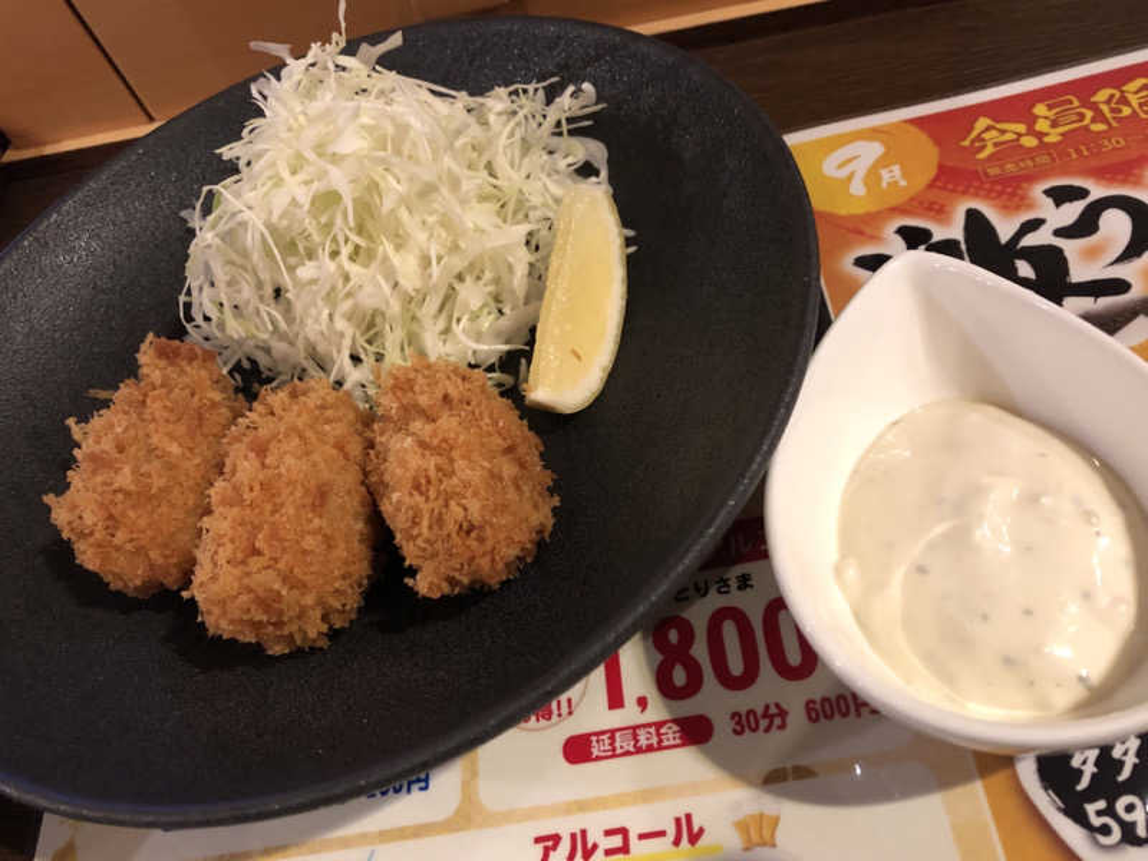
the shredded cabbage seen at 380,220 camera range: 29.8 centimetres.
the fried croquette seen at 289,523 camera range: 25.5 centimetres.
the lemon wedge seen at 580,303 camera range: 28.6 centimetres.
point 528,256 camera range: 30.5 centimetres.
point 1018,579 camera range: 22.5 centimetres.
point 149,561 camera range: 26.5 centimetres.
